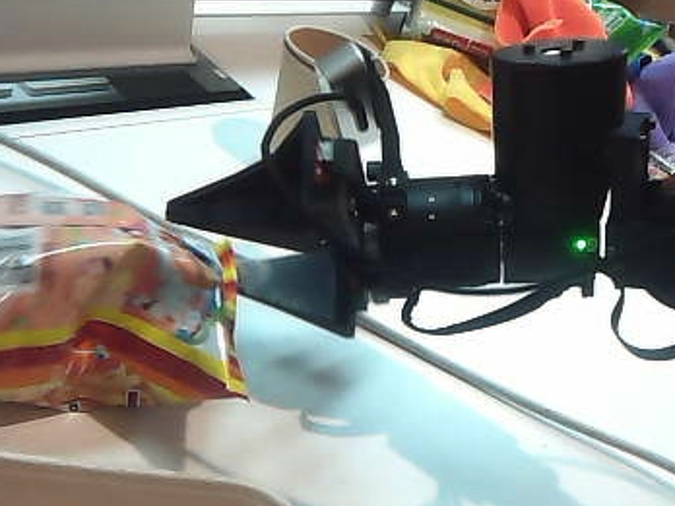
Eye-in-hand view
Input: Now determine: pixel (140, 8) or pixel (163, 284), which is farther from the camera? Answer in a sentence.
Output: My answer is pixel (140, 8).
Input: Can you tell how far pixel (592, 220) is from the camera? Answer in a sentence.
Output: Its depth is about 40.3 cm.
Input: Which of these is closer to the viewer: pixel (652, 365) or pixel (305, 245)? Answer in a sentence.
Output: It's pixel (305, 245).
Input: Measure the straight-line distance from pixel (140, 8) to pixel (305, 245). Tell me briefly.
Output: Straight line: 38.9 cm.
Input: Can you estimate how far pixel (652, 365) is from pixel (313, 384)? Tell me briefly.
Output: Roughly 27.8 cm in a straight line.
